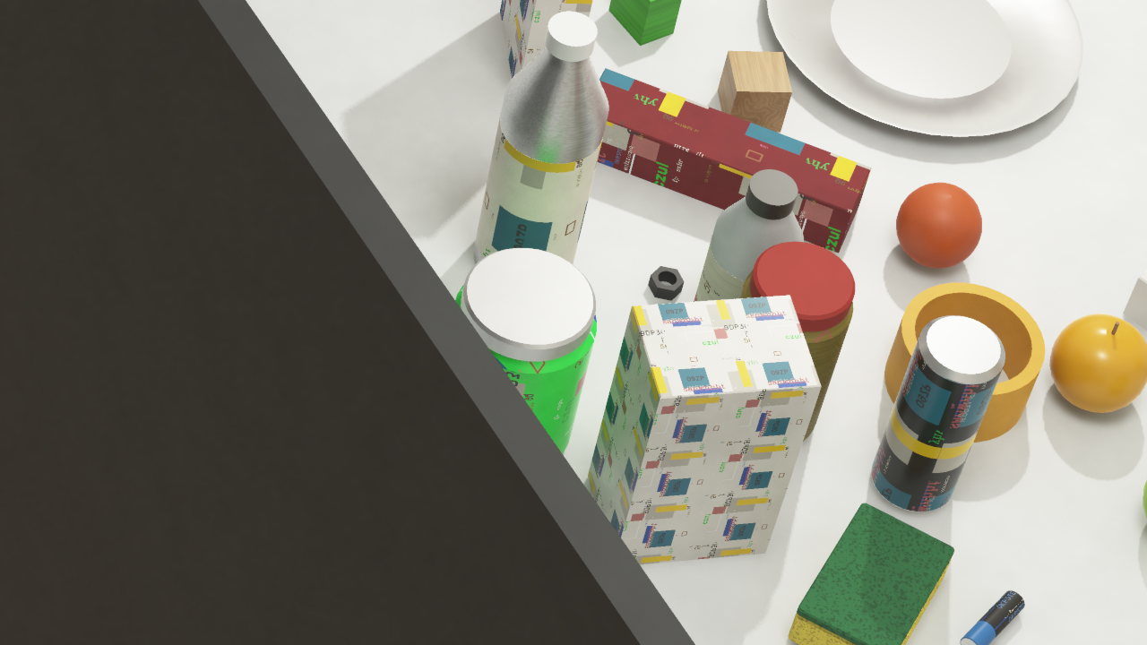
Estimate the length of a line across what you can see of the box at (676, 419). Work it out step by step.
Physical size ~ 11.8 cm
Edge pixels: (606, 401), (798, 451)
Size in the image = sqrt((798 - 606)**2 + (451 - 401)**2) = 198 px
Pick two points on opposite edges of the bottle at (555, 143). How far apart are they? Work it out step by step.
Physical size ~ 6.5 cm
Edge pixels: (496, 131), (599, 153)
Size in the image = sqrt((599 - 496)**2 + (153 - 131)**2) = 105 px
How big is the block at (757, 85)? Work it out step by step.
Physical size ~ 5.0 cm
Edge pixels: (722, 76), (791, 95)
Size in the image = sqrt((791 - 722)**2 + (95 - 76)**2) = 72 px
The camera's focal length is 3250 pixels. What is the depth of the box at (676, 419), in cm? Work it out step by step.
Distance from the camera = focal length * physical size / size in the image = 3250 * 11.8 / 198 = 193.7 cm
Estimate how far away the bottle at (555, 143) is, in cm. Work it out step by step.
Distance from the camera = focal length * physical size / size in the image = 3250 * 6.5 / 105 = 201.2 cm
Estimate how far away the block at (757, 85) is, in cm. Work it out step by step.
Distance from the camera = focal length * physical size / size in the image = 3250 * 5.0 / 72 = 225.7 cm
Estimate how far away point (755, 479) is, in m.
1.914
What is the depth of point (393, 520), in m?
1.444
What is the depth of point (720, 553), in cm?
196.5
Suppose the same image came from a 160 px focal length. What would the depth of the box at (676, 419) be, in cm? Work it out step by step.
Distance from the camera = focal length * physical size / size in the image = 160 * 11.8 / 198 = 9.5 cm
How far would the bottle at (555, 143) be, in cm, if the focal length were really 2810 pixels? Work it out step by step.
Distance from the camera = focal length * physical size / size in the image = 2810 * 6.5 / 105 = 174.0 cm
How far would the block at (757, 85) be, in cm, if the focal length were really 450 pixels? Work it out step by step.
Distance from the camera = focal length * physical size / size in the image = 450 * 5.0 / 72 = 31.2 cm
